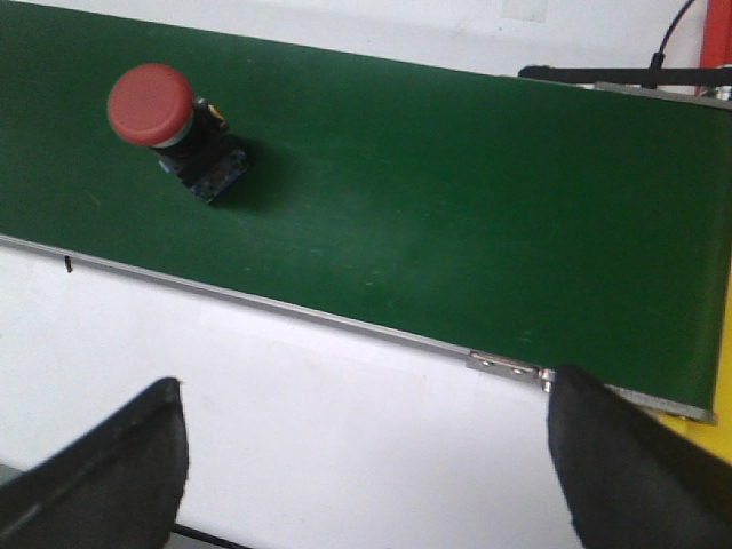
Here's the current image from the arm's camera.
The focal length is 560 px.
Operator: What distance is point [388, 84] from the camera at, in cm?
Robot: 31.2 centimeters.
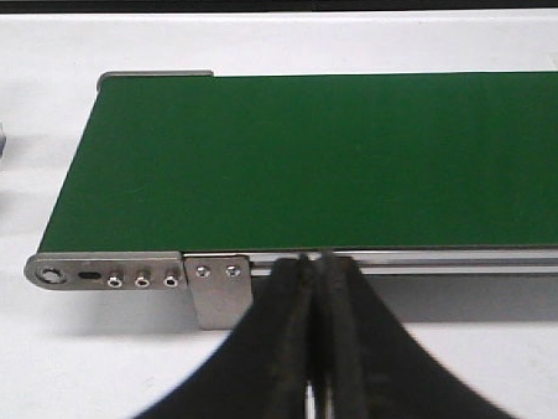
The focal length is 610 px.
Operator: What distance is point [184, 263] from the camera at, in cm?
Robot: 32.3 centimeters.
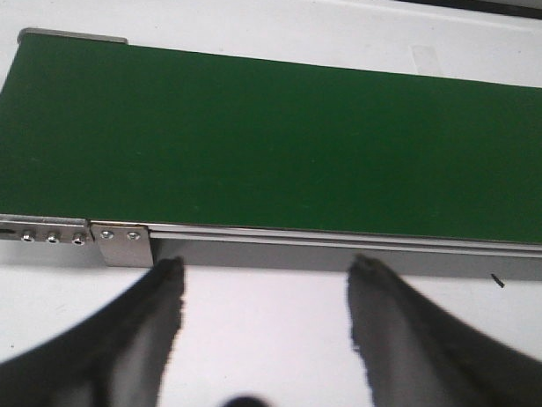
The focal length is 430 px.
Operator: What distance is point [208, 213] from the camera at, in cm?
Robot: 27.6 centimeters.
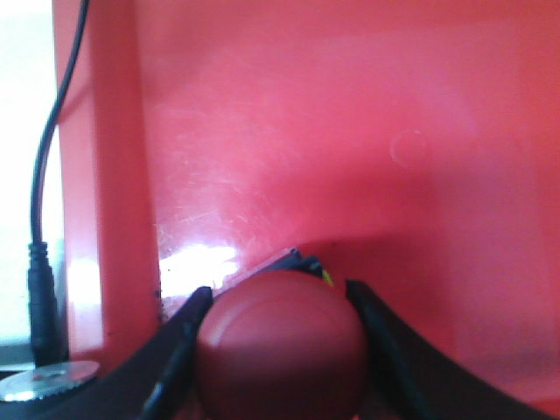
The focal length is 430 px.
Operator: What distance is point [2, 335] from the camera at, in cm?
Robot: 18.3 centimeters.
